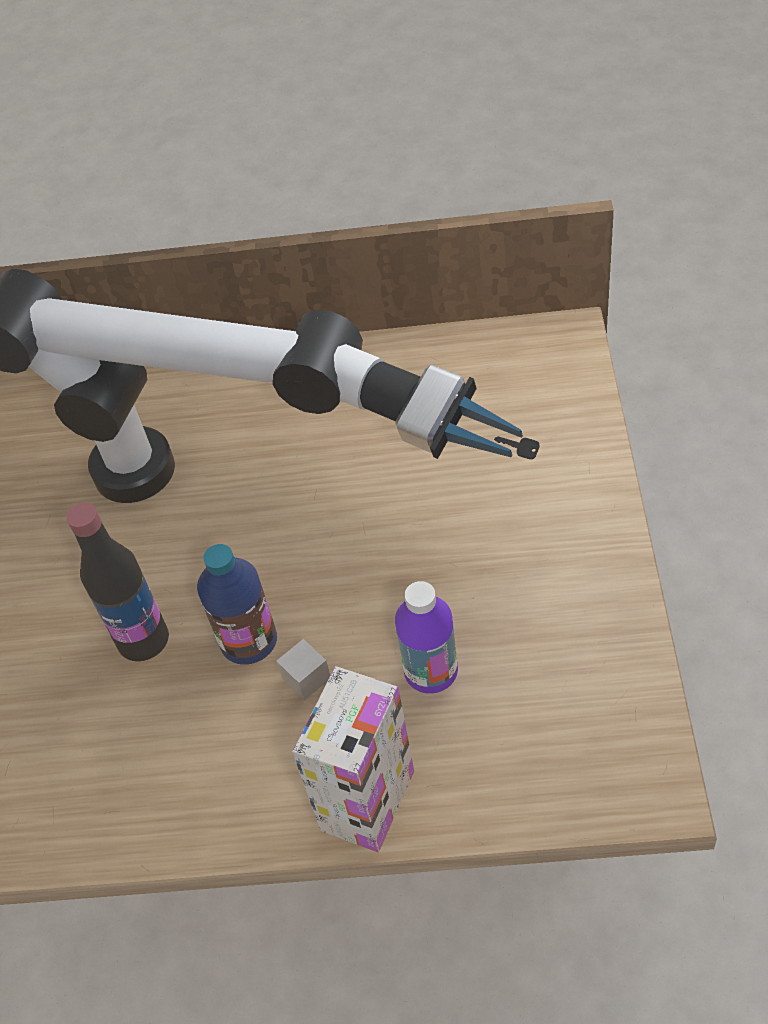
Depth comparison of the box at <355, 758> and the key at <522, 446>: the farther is the key.
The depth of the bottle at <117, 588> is 4.1 feet.
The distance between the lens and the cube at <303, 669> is 4.2 feet.
